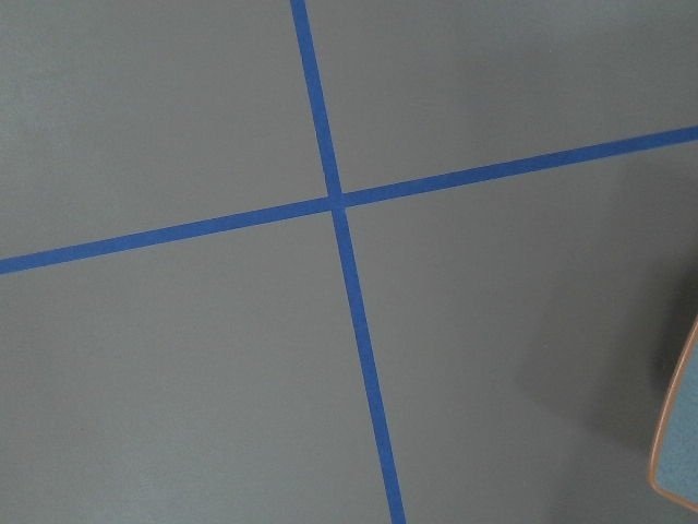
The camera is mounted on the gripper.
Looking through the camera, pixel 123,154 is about 35.2 cm away.
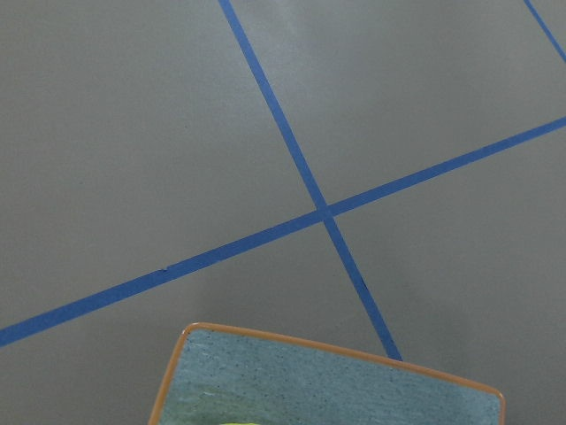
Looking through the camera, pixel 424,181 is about 37.8 cm away.
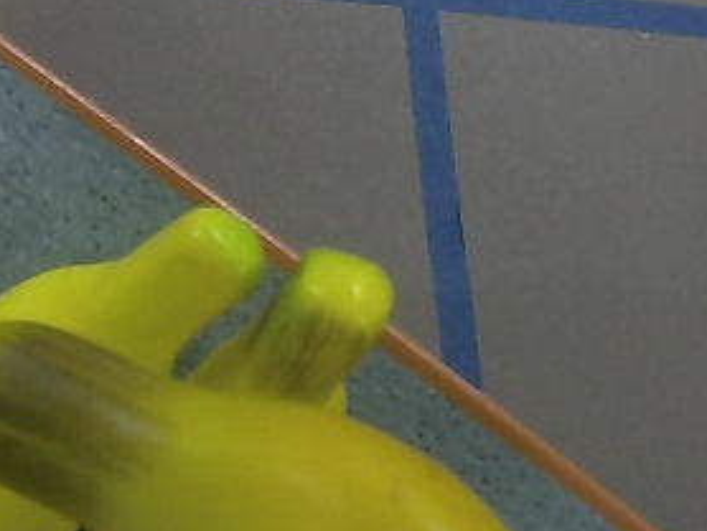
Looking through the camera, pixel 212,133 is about 28.3 cm away.
